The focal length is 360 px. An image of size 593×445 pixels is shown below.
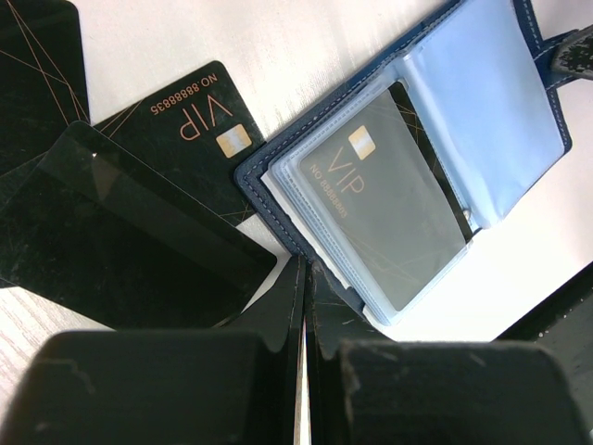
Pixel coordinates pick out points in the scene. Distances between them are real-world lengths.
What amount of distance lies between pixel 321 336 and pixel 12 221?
0.10 metres

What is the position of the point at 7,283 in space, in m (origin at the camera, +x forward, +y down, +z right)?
(0.111, 0.019, -0.091)

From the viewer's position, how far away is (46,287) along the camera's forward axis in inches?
4.55

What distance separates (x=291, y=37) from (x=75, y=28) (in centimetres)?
6.9

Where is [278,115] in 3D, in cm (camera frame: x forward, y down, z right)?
(13.5, -4.0, -0.9)

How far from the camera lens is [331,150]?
0.13 meters

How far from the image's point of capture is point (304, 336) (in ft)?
0.27

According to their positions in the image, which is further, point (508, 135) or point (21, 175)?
point (508, 135)

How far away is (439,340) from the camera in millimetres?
197

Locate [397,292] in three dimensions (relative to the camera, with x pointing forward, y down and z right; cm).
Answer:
(16.0, 3.1, 4.3)

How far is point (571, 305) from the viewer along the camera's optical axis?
0.24 m

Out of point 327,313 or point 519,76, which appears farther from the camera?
point 519,76

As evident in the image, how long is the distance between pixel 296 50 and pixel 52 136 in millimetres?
86

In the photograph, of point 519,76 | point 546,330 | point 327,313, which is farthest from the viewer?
point 546,330

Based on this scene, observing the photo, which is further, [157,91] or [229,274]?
[229,274]

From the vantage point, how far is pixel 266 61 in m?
0.13

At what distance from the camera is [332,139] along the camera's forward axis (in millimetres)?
133

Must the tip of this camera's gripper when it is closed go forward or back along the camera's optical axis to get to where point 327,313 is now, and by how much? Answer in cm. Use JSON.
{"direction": "back", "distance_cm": 6.0}

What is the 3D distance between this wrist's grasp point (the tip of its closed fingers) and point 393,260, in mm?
39

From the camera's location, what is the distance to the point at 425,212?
0.16 m

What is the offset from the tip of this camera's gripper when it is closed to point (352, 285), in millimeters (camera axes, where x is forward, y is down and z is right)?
(3, 7, 21)

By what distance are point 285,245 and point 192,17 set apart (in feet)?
0.28

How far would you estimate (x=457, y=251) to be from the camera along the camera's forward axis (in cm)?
16.9

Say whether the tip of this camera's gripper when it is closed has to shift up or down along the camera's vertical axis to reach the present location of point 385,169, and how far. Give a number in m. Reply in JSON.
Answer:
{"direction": "up", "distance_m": 0.041}

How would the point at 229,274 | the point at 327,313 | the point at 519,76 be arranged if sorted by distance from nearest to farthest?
1. the point at 327,313
2. the point at 229,274
3. the point at 519,76

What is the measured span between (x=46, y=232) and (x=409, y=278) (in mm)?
139
